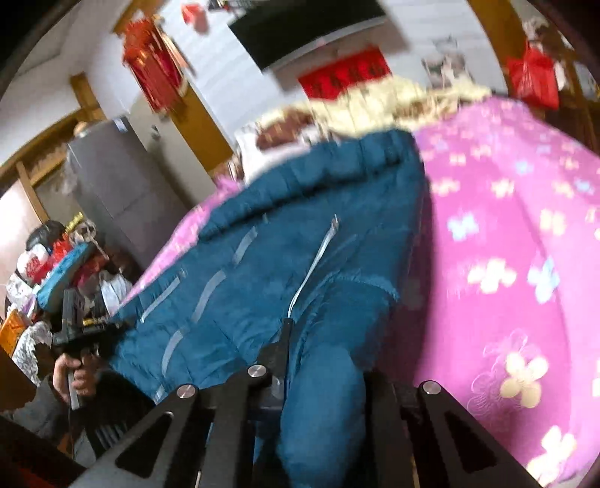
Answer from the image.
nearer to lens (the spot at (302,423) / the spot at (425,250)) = spot at (302,423)
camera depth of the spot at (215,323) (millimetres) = 257
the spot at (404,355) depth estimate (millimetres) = 147
